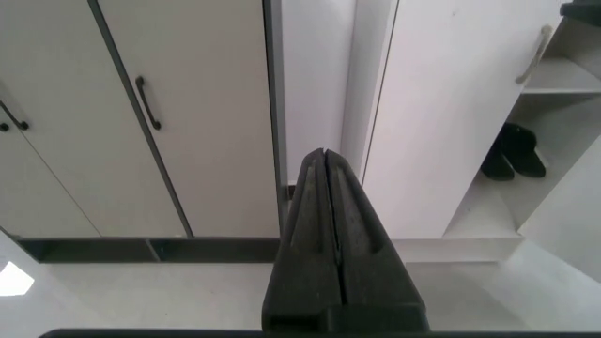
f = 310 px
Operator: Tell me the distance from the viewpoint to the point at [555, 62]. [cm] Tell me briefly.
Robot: Relative to the camera, the point at [555, 62] sits at a depth of 65.9 cm.
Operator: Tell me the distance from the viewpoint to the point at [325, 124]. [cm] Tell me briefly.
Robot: Relative to the camera, the point at [325, 124] sits at a depth of 84.3 cm.
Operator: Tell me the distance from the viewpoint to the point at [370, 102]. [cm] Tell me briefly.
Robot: Relative to the camera, the point at [370, 102] sits at a depth of 51.7 cm.
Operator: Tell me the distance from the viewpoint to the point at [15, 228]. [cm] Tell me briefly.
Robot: Relative to the camera, the point at [15, 228] sits at a depth of 76.5 cm.
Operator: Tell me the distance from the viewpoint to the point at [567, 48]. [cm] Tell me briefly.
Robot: Relative to the camera, the point at [567, 48] sits at a depth of 65.5 cm.
